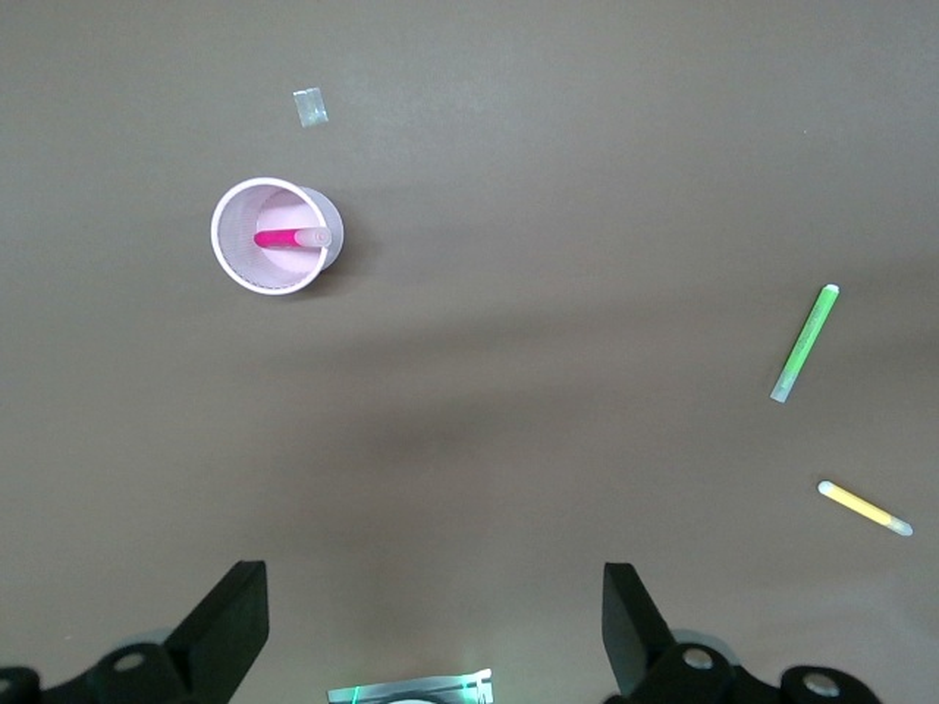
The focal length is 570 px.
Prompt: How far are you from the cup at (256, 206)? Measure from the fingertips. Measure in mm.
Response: 432 mm

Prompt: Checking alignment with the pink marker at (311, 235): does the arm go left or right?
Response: Left

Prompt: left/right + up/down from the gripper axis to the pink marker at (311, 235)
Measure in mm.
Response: Left 116 mm, up 133 mm

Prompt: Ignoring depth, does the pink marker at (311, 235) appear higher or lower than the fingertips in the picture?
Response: Higher

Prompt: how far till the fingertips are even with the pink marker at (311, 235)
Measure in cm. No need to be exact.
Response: 29 cm

